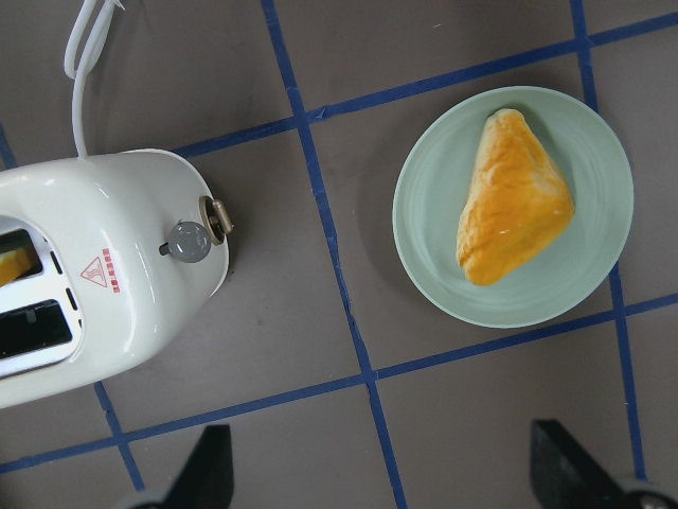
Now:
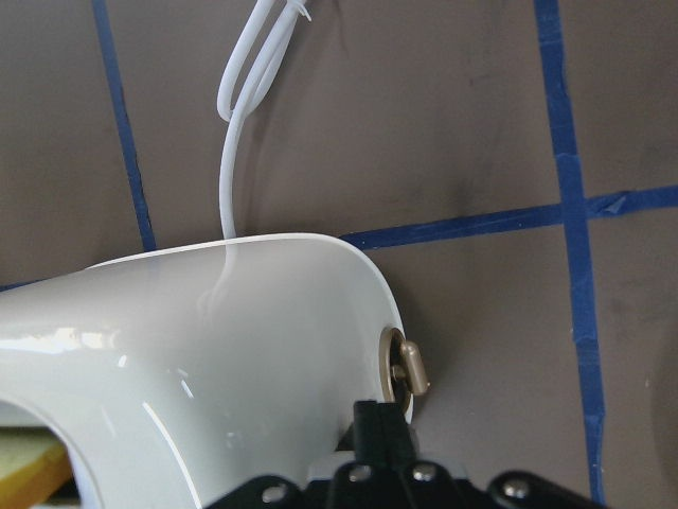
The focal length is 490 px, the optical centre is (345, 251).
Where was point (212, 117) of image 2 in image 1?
[61, 76]
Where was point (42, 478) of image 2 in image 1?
[12, 264]
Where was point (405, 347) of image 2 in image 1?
[214, 203]
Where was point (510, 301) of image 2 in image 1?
[276, 178]
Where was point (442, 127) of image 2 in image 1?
[220, 76]
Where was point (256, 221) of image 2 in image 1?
[103, 145]
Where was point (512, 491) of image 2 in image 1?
on the gripper
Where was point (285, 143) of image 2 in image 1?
[117, 93]
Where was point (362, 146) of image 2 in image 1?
[171, 91]
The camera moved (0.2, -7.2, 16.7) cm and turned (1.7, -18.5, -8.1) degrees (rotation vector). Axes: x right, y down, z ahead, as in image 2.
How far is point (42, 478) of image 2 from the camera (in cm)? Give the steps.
Same point in image 1: (12, 264)
Lens distortion: small
Corrected for the turn = (12, 264) rotated by (-1.7, 18.5, 8.1) degrees = (207, 246)
Parallax in y = 246 - 478 = -232 px
Pixels from centre = 246 - 251 = -5 px
Depth = (focal length * move down - pixels from centre * move ahead) / parallax = (490 * (-7.2) - (-5) * 16.7) / (-232) = (-3528 - (-83.5)) / (-232) = -3444.5 / (-232) = 14.8 cm
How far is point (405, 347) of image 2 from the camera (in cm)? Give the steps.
Same point in image 1: (214, 203)
Lens distortion: small
Corrected for the turn = (214, 203) rotated by (-1.7, 18.5, 8.1) degrees = (382, 213)
Parallax in y = 213 - 347 = -134 px
Pixels from centre = 213 - 251 = -38 px
Depth = (focal length * move down - pixels from centre * move ahead) / parallax = (490 * (-7.2) - (-38) * 16.7) / (-134) = (-3528 - (-634.6)) / (-134) = -2893.4 / (-134) = 21.6 cm
